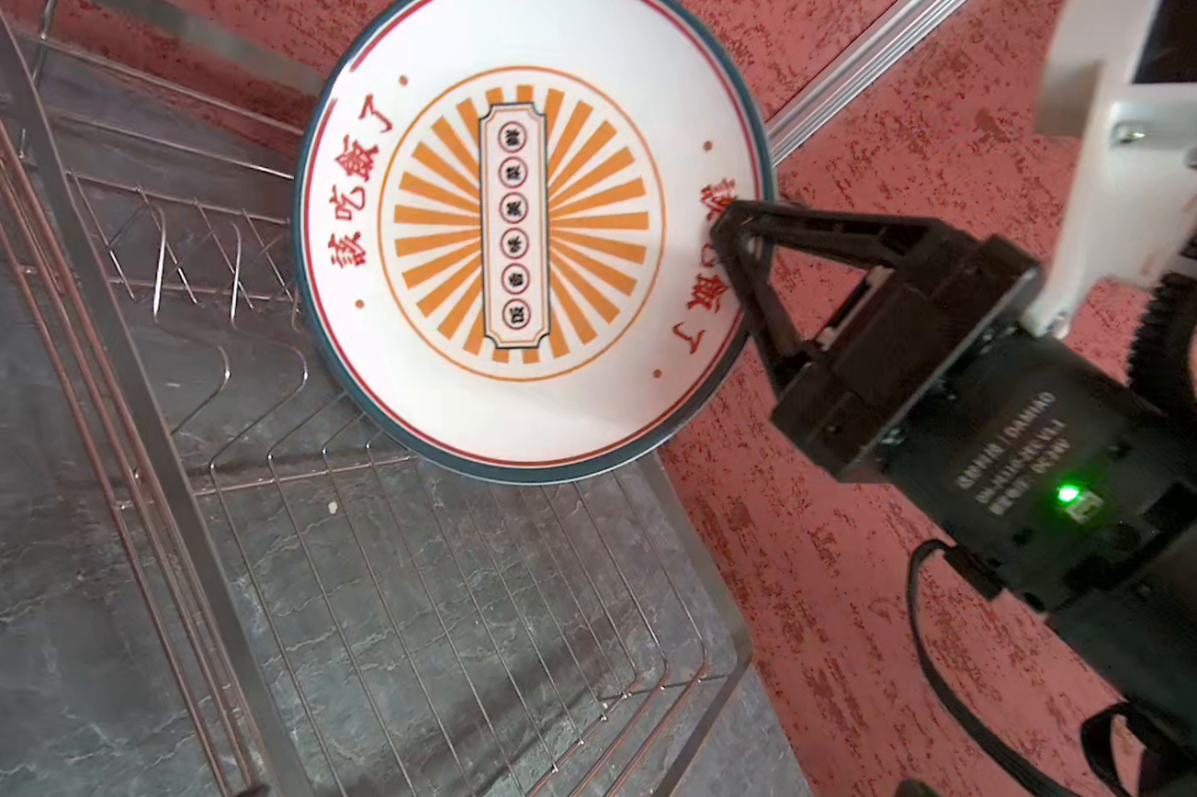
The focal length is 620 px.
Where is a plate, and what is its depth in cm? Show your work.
Location: (536, 139)
Opposite edges: (298, 169), (714, 255)
Apparent size = √((714 − 298)² + (255 − 169)²) = 425 px
True size ≈ 16.2 cm
Depth = focal length × true size / apparent size = 620 × 16.2 / 425 = 23.6 cm
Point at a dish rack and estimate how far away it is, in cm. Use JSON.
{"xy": [456, 656], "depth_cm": 37.2}
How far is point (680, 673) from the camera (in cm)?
54.8
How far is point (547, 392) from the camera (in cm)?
24.3
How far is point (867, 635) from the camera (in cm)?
67.5
